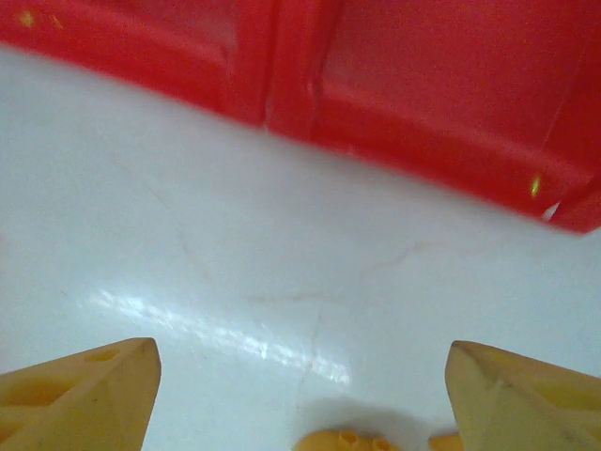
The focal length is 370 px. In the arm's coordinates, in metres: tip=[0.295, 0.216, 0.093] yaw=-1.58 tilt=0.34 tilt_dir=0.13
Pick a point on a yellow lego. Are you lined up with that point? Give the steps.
Yellow lego: at (347, 438)
Going straight down, the gripper lands at: (311, 277)
Offset right in the picture: about 0.019 m
Offset up in the picture: about -0.079 m
Picture right, in the arm's axes = (cos(yaw), sin(yaw)) = (cos(-1.58), sin(-1.58)) = (-0.009, -1.000)
Picture up, in the arm's axes = (-sin(yaw), cos(yaw)) = (1.000, -0.009)
Move = offset right * picture right + offset up * picture up = 0.019 * (-0.009, -1.000) + (-0.079) * (1.000, -0.009) = (-0.079, -0.018) m
Goal = tip + move = (0.295, 0.216) + (-0.079, -0.018) = (0.216, 0.198) m
Distance to move = sqrt((-0.079)^2 + (-0.018)^2) = 0.081 m
Lined up (within 0.02 m)? 0.081 >= 0.02, so no
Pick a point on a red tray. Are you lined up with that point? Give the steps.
Red tray: at (423, 113)
Going straight down, the gripper lands at: (311, 277)
Offset right in the picture: about 0.034 m
Offset up in the picture: about 0.065 m
Picture right, in the arm's axes = (cos(yaw), sin(yaw)) = (cos(-1.58), sin(-1.58)) = (-0.009, -1.000)
Picture up, in the arm's axes = (-sin(yaw), cos(yaw)) = (1.000, -0.009)
Move = offset right * picture right + offset up * picture up = 0.034 * (-0.009, -1.000) + 0.065 * (1.000, -0.009) = (0.065, -0.035) m
Goal = tip + move = (0.295, 0.216) + (0.065, -0.035) = (0.360, 0.181) m
Distance to move = sqrt(0.065^2 + (-0.035)^2) = 0.074 m
Lined up (within 0.02 m)? 0.074 >= 0.02, so no
